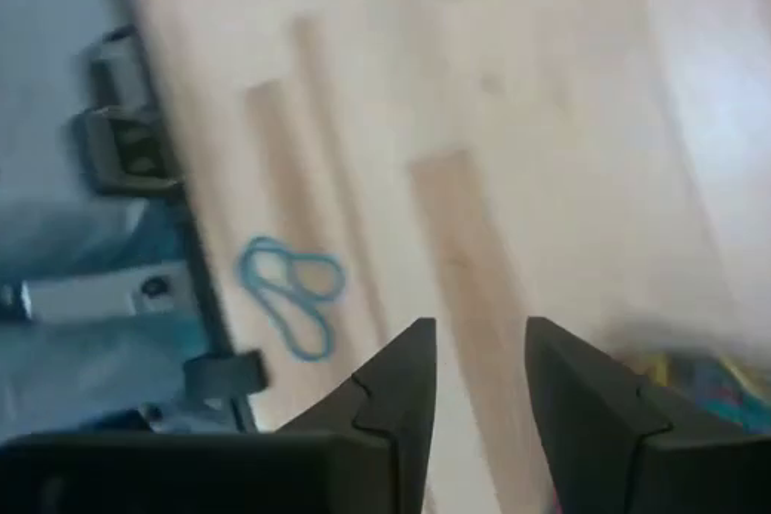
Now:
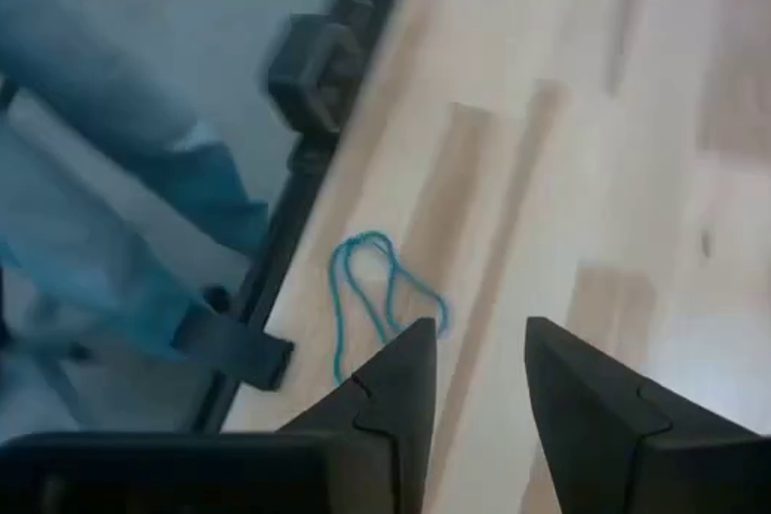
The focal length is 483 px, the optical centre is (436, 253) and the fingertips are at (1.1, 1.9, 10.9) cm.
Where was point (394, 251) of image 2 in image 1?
[276, 242]
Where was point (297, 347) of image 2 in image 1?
[261, 351]
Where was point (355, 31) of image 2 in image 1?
[123, 96]
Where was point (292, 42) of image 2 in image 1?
[80, 147]
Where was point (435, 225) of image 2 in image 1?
[291, 205]
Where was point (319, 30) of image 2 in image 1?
[86, 122]
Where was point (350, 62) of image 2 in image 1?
[138, 127]
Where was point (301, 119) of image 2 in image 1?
[138, 197]
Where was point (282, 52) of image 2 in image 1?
[78, 163]
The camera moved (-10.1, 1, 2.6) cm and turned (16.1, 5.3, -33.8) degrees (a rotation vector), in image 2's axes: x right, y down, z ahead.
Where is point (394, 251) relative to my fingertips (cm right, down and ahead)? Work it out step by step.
Match in image 1: (276, 242)
Lens distortion: small
Without the rotation = (276, 242) rotated by (-16.1, -5.3, 33.8) degrees = (221, 269)
Parallax in x = 221 - 394 = -173 px
Pixels from centre = 221 - 436 = -215 px
Depth = (focal length * move right - pixels from centre * move ahead) / parallax = (483 * (-10.1) - (-215) * 2.6) / (-173) = (-4878.3 - (-559)) / (-173) = -4319.3 / (-173) = 25.0 cm
Right of the camera = (x - centre x) * depth / focal length = (394 - 436) * 25.0 / 483 = -2.2 cm
Down from the camera = (y - centre y) * depth / focal length = (251 - 253) * 25.0 / 483 = -0.1 cm
Offset = (right, down, depth) - fingertips = (-2.2, -0.1, 25.0) - (1.1, 1.9, 10.9) = (-3.3, -2.0, 14.1) cm
Would the fingertips close on that exact spot? no
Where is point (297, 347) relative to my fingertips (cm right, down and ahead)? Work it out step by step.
Match in image 1: (261, 351)
Lens distortion: small
Without the rotation = (261, 351) rotated by (-16.1, -5.3, 33.8) degrees = (127, 357)
Parallax in x = 127 - 297 = -170 px
Pixels from centre = 127 - 436 = -309 px
Depth = (focal length * move right - pixels from centre * move ahead) / parallax = (483 * (-10.1) - (-309) * 2.6) / (-170) = (-4878.3 - (-803.4)) / (-170) = -4074.9 / (-170) = 24.0 cm
Right of the camera = (x - centre x) * depth / focal length = (297 - 436) * 24.0 / 483 = -6.9 cm
Down from the camera = (y - centre y) * depth / focal length = (347 - 253) * 24.0 / 483 = 4.7 cm
Offset = (right, down, depth) - fingertips = (-6.9, 4.7, 24.0) - (1.1, 1.9, 10.9) = (-8.0, 2.8, 13.1) cm
Would the fingertips close on that exact spot? no
